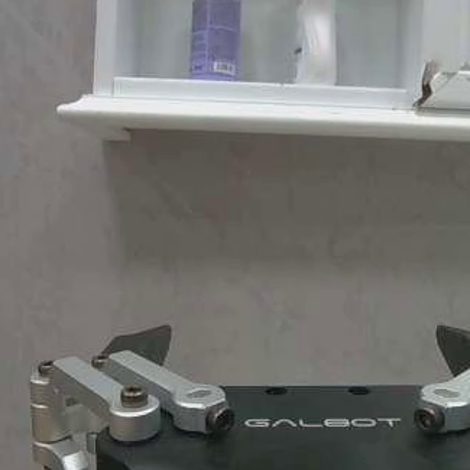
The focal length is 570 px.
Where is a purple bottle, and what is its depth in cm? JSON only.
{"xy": [213, 31], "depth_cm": 49.9}
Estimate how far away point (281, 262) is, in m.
0.58
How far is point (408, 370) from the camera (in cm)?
58.3
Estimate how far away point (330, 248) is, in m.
0.58
